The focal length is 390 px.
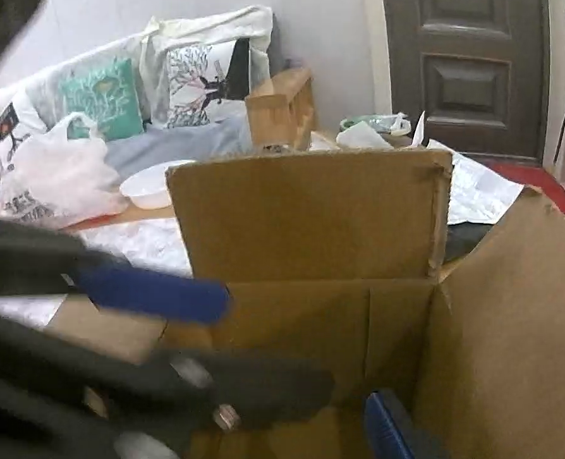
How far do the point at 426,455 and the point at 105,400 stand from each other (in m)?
0.072

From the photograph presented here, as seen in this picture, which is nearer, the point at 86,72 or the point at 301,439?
the point at 301,439

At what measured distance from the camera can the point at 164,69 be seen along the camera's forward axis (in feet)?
5.255

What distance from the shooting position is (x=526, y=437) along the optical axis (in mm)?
98

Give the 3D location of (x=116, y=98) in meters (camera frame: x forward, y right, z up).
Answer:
(1.604, -0.739, 0.624)

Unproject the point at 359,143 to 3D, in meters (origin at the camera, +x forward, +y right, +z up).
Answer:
(0.400, 0.081, 0.092)

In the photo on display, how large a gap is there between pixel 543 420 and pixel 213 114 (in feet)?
5.266

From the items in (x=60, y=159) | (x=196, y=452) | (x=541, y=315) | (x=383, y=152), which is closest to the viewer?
(x=541, y=315)

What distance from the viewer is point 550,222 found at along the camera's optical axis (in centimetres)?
13.8

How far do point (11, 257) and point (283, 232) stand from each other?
125 mm

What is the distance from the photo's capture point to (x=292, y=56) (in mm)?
1672

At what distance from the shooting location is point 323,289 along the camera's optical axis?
0.674ft

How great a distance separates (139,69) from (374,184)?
176.8 cm

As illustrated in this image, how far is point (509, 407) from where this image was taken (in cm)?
11.3

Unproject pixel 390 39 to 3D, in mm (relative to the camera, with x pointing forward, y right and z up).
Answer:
(1742, 544, 969)

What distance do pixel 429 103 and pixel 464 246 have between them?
68.55 inches

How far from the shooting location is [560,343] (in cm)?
10.7

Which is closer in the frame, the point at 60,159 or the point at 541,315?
the point at 541,315

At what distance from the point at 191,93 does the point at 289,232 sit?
1544mm

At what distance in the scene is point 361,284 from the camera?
201 millimetres

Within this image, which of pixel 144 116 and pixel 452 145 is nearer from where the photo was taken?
pixel 144 116

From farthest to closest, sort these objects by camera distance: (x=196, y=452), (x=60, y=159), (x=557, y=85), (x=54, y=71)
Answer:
1. (x=54, y=71)
2. (x=557, y=85)
3. (x=60, y=159)
4. (x=196, y=452)

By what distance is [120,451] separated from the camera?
0.041m
